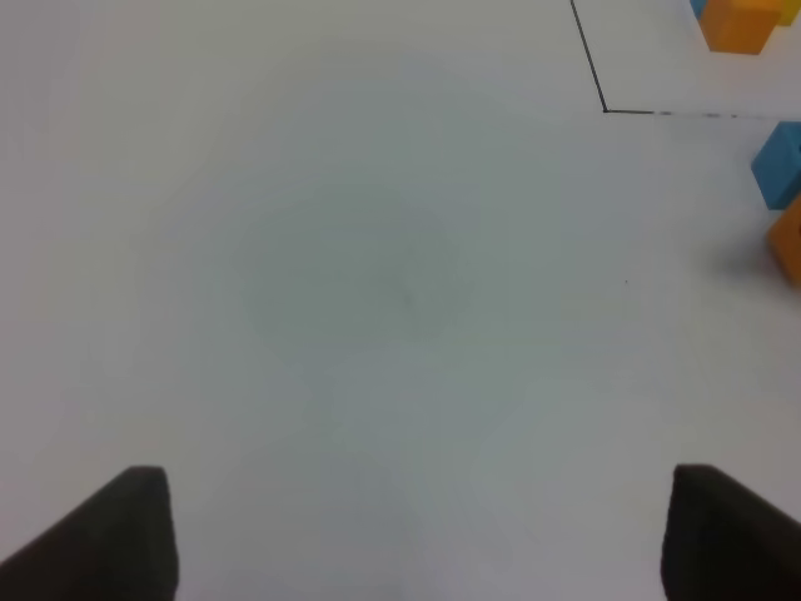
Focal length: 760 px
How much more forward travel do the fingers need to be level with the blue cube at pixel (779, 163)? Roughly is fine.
Around 0.37 m to go.
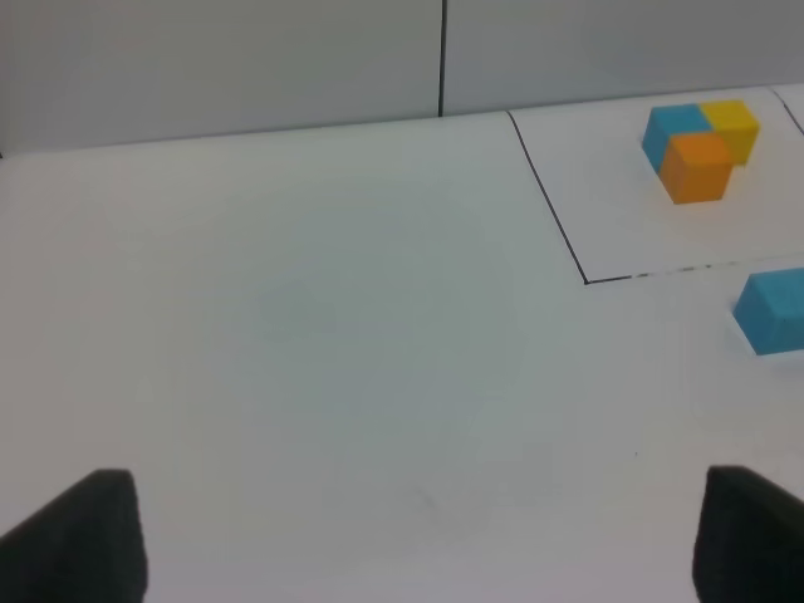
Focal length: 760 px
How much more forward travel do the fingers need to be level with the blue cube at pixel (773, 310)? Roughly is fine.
Around 0.35 m to go.
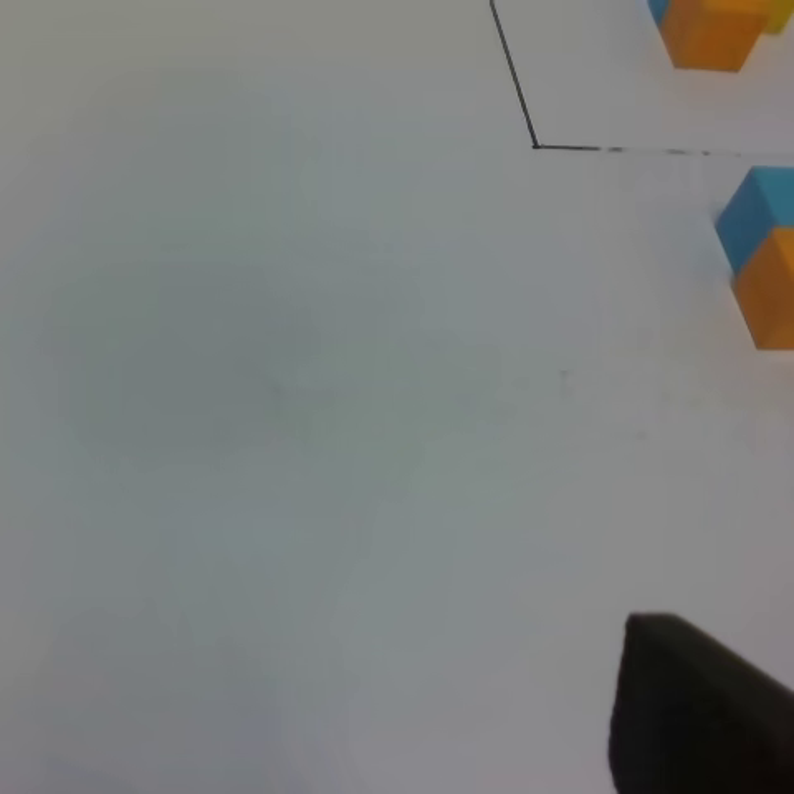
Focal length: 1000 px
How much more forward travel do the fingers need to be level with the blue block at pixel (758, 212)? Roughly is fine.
Around 0.37 m to go.
